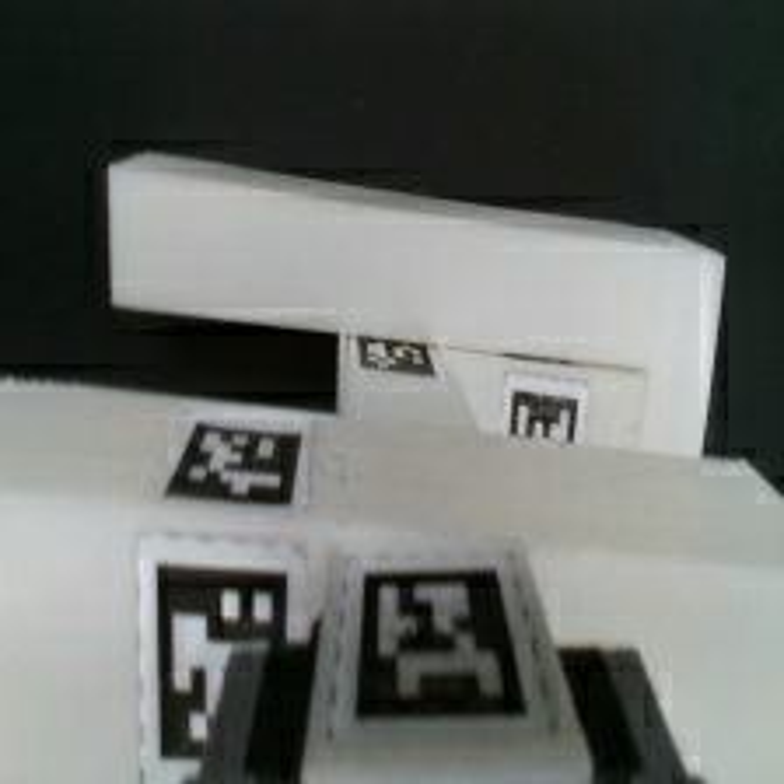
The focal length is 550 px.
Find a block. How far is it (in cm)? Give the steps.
Location: (190, 239)
Edge pixels: (114, 257), (712, 349)
Size in the image = √((712 − 114)² + (349 − 257)²) = 605 px
True size ≈ 16.9 cm
Depth = focal length × true size / size in the image = 550 × 16.9 / 605 = 15.4 cm
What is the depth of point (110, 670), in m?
0.087
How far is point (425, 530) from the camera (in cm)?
8.9
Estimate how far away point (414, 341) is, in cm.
15.7
